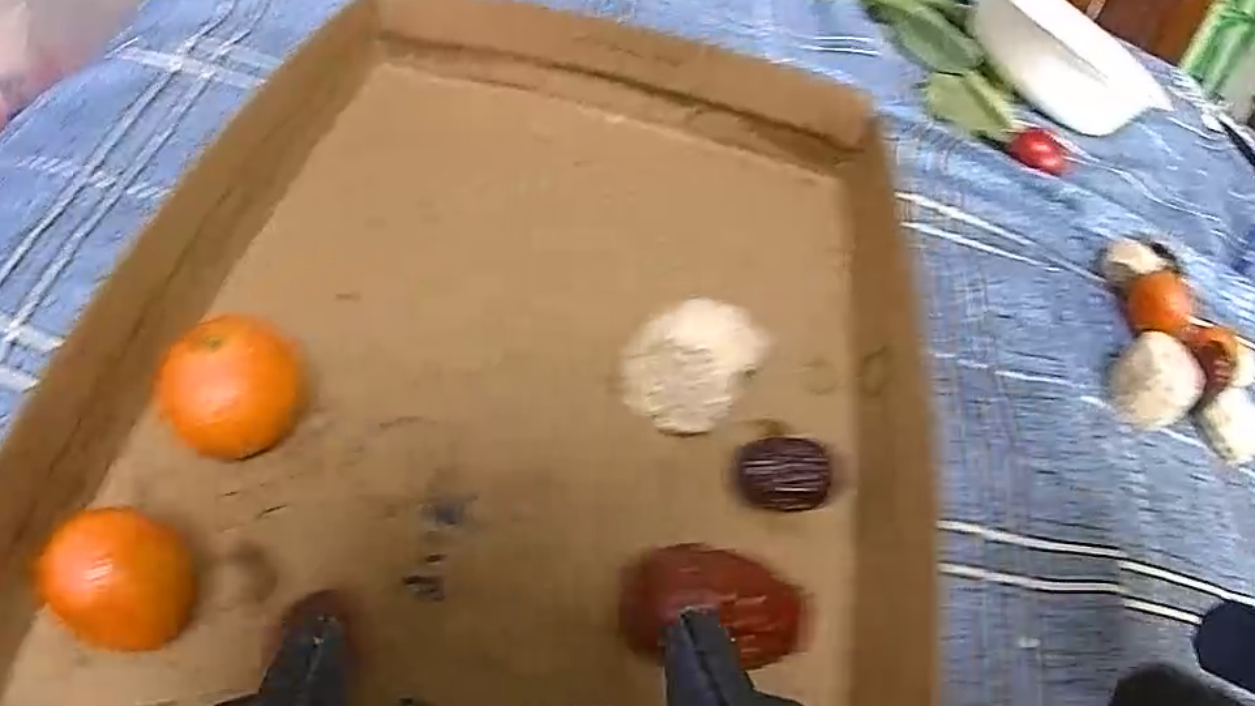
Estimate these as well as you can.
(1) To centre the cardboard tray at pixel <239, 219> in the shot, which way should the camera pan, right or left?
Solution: left
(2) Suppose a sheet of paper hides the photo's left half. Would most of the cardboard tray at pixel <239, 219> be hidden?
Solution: yes
